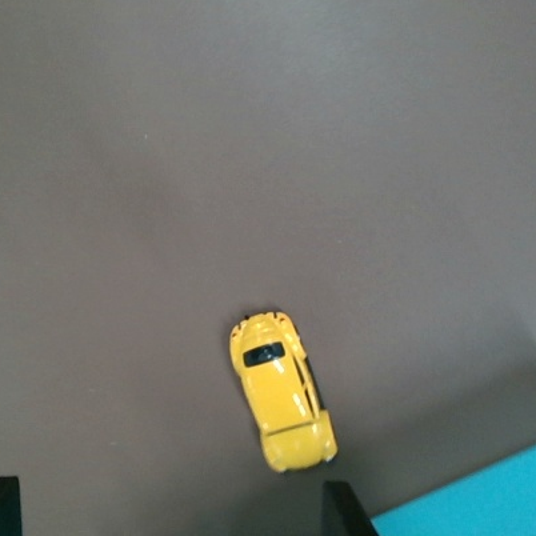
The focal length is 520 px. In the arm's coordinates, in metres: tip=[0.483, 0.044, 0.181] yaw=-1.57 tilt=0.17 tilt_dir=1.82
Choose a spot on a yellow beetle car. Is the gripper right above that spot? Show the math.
Yellow beetle car: pixel (267, 351)
Going straight down, the gripper lands at: (233, 358)
Gap right in the picture ≈ 0.022 m
Gap up in the picture ≈ 0.007 m
Picture right, in the arm's axes = (cos(yaw), sin(yaw)) = (cos(-1.57), sin(-1.57)) = (0.001, -1.000)
Picture up, in the arm's axes = (-sin(yaw), cos(yaw)) = (1.000, 0.001)
Move = gap right × picture right + gap up × picture up = 0.022 × (0.001, -1.000) + 0.007 × (1.000, 0.001) = (0.007, -0.022) m
New position = tip + move = (0.483, 0.044) + (0.007, -0.022) = (0.490, 0.022) m
Distance to move = √(0.007² + (-0.022)²) = 0.023 m
Lined up (within 0.02 m)? 0.023 ≥ 0.02, so no
